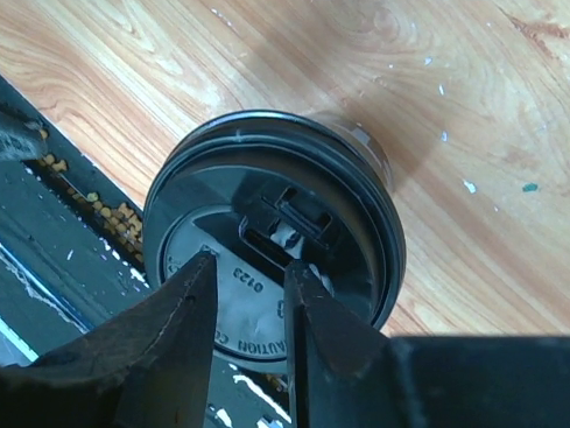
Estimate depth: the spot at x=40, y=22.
27.8 cm
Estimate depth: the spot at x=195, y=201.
15.1 cm
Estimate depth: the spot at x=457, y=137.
22.9 cm
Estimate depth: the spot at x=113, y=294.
32.3 cm
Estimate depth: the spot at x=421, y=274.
25.5 cm
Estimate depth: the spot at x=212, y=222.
15.3 cm
